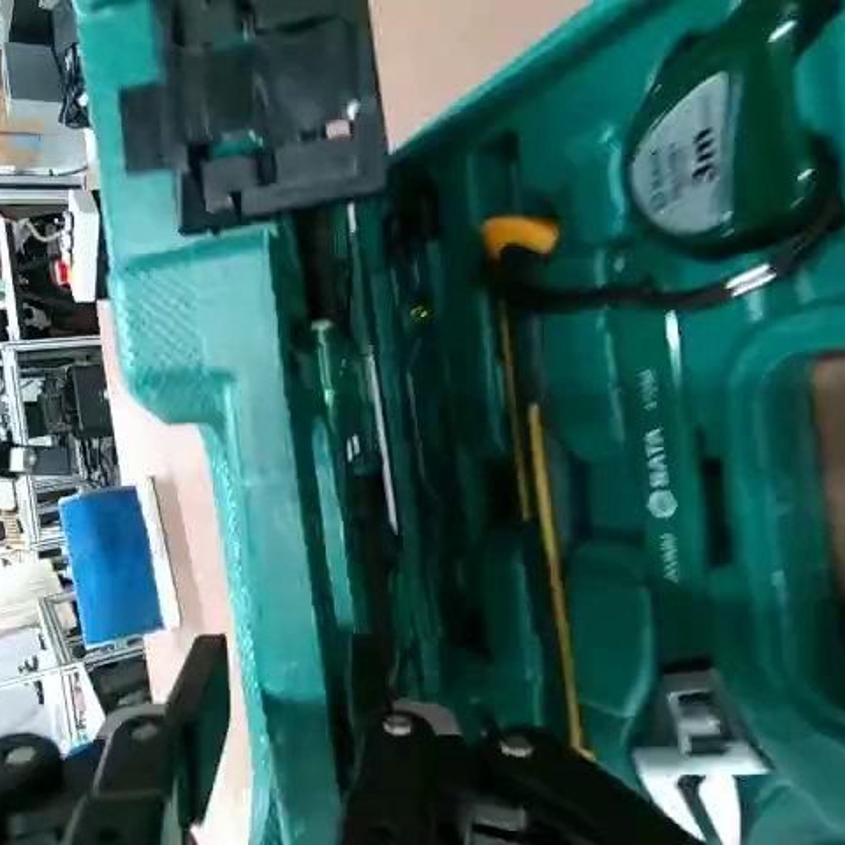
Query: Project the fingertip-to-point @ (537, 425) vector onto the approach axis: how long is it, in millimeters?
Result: Around 130 millimeters
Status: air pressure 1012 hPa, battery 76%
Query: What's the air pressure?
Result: 1012 hPa
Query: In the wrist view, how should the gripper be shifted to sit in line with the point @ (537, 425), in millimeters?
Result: 94 millimeters right, then 40 millimeters up
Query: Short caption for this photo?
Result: Gripper over an open toolbox
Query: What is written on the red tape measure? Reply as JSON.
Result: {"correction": "The tape measure is green, not red", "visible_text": "3m"}
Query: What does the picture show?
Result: A black gripper is over an open green tool case holding a tape measure, an adjustable wrench and other tools, with cluttered shelves in the background.
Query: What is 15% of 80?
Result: 15% of 80 is 12.
